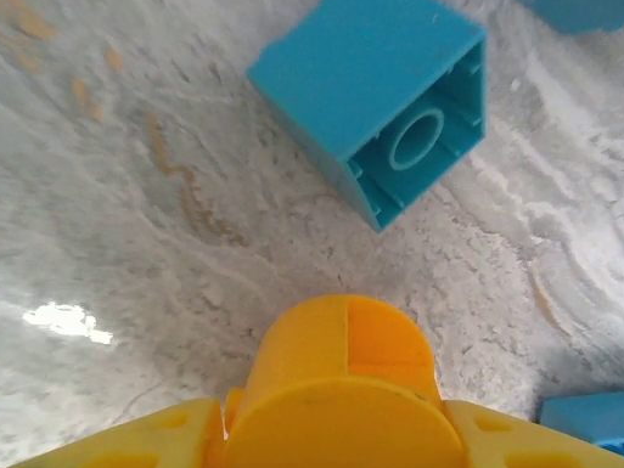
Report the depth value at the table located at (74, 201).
9.8 cm

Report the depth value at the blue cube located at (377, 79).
7.8 cm

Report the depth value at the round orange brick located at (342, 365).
7.5 cm

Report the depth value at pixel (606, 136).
12.0 cm

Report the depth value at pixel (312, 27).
8.7 cm

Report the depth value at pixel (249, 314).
11.1 cm

